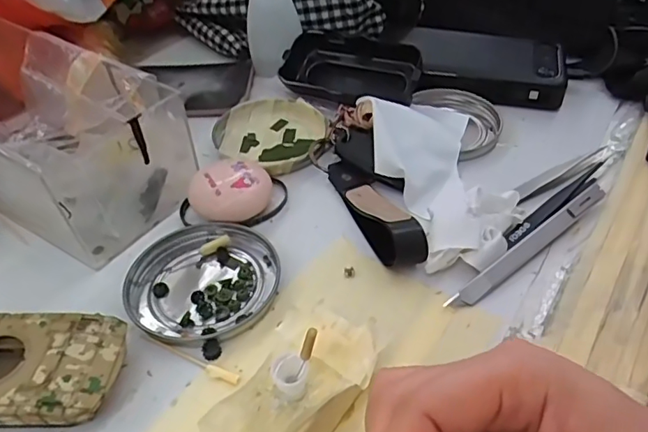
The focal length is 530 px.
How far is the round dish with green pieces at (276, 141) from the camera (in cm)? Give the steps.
Edges: (212, 136), (325, 136)
True size: about 8.2 cm
Size in pixels = 325 - 212 = 113 px
Distance from the camera = focal length * true size / size in pixels = 530 * 8.2 / 113 = 38.5 cm
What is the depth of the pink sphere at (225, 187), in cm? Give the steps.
Edges: (188, 190), (272, 190)
True size: about 5.2 cm
Size in pixels = 272 - 188 = 84 px
Distance from the camera = focal length * true size / size in pixels = 530 * 5.2 / 84 = 32.8 cm
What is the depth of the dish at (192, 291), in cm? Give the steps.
Edges: (123, 284), (279, 284)
True size: about 8.6 cm
Size in pixels = 279 - 123 = 156 px
Distance from the camera = focal length * true size / size in pixels = 530 * 8.6 / 156 = 29.2 cm
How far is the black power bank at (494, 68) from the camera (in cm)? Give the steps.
Edges: (401, 41), (564, 62)
True size: about 13.5 cm
Size in pixels = sqrt((564 - 401)^2 + (62 - 41)^2) = 164 px
Distance from the camera = focal length * true size / size in pixels = 530 * 13.5 / 164 = 43.6 cm
